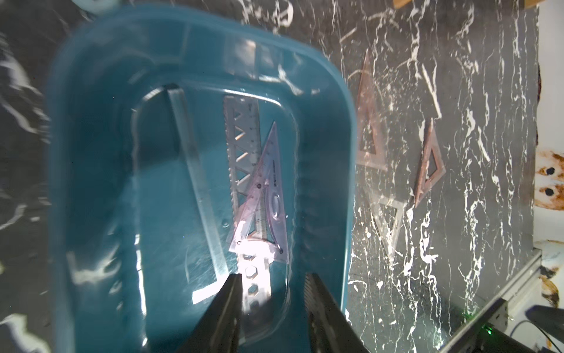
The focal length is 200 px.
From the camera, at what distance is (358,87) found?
22.5 cm

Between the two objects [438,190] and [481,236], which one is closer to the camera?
[438,190]

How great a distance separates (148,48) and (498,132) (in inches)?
21.49

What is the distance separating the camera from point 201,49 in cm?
11.9

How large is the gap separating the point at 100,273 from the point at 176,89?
124 mm

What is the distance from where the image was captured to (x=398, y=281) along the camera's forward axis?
0.282m

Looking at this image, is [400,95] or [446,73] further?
[446,73]

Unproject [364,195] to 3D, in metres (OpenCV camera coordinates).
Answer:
(0.110, 0.027, 0.243)

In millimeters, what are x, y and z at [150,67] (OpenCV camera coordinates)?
(-82, -65, 130)

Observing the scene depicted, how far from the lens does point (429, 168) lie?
0.288 metres

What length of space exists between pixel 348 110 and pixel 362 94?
110 millimetres

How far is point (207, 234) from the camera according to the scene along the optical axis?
169 millimetres

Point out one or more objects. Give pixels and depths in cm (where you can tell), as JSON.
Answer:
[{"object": "clear ruler", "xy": [244, 143]}, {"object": "purple triangle", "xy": [273, 183], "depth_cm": 18.9}]

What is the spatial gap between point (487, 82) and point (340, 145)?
380mm

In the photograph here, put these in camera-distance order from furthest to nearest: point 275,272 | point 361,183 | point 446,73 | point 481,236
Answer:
point 481,236
point 446,73
point 361,183
point 275,272

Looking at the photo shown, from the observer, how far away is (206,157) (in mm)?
164

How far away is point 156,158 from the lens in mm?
150

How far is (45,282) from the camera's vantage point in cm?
13.2
